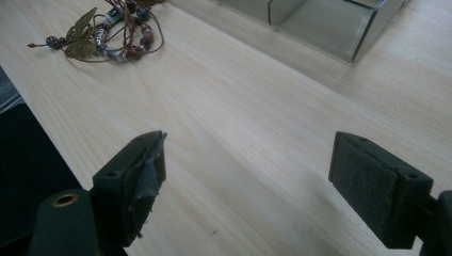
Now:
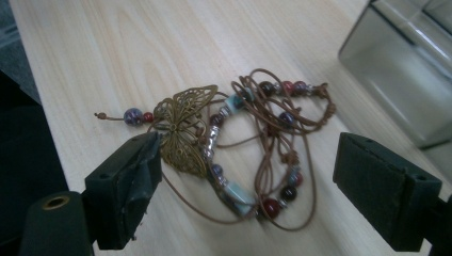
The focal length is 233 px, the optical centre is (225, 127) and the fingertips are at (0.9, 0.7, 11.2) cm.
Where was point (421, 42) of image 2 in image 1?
out of view
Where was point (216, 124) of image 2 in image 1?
[101, 28]
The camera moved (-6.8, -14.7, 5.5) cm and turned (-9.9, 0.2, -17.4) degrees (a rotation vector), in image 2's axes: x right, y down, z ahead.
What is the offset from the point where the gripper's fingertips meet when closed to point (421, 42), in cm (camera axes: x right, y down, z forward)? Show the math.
Same point in image 1: out of view, so can't triangulate
Depth by eye ≈ 11.9 cm
Right of the camera = (x - centre x) * depth / focal length = (421 - 225) * 11.9 / 233 = 10.0 cm
Down from the camera = (y - centre y) * depth / focal length = (42 - 127) * 11.9 / 233 = -4.3 cm
From the fingertips = (right, down, depth) - fingertips = (10.0, -4.3, 11.9) - (0.9, 0.7, 11.2) = (9.1, -5.0, 0.7) cm
Between the fingers? no
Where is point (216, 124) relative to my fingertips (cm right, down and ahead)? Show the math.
Same point in image 1: (101, 28)
Lens distortion: small
With the camera's turn undone = (101, 28) rotated by (9.9, -0.2, 17.4) degrees = (132, -62)
Shift in y = -62 - 124 = -186 px
Pixels from centre = -62 - 127 = -189 px
Depth = (focal length * move down - pixels from centre * move ahead) / shift = (233 * (-14.7) - (-189) * 5.5) / (-186) = (-3425.1 - (-1039.5)) / (-186) = -2385.6 / (-186) = 12.8 cm
Right of the camera = (x - centre x) * depth / focal length = (216 - 225) * 12.8 / 233 = -0.5 cm
Down from the camera = (y - centre y) * depth / focal length = (124 - 127) * 12.8 / 233 = -0.2 cm
From the fingertips = (right, down, depth) - fingertips = (-0.5, -0.2, 12.8) - (0.9, 0.7, 11.2) = (-1.4, -0.9, 1.6) cm
Between the fingers? no
